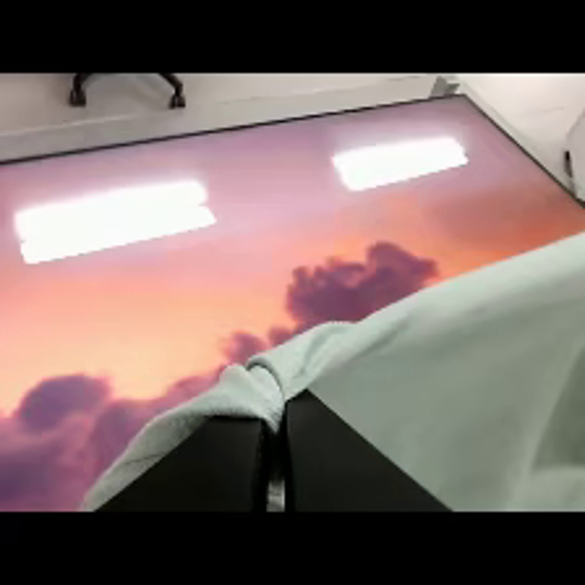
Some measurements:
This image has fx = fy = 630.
How far away from the viewer does the spot at pixel column 416, row 231 sit? Reply in plain English. Answer: Estimated at 1027 millimeters.
Estimate depth: the spot at pixel column 71, row 487. Reply in plain English. Answer: Around 659 millimeters.
What is the distance between the spot at pixel column 61, row 212 and the spot at pixel column 152, row 265, measured point to point? Reply in plain English. Answer: It comes to 159 millimeters.
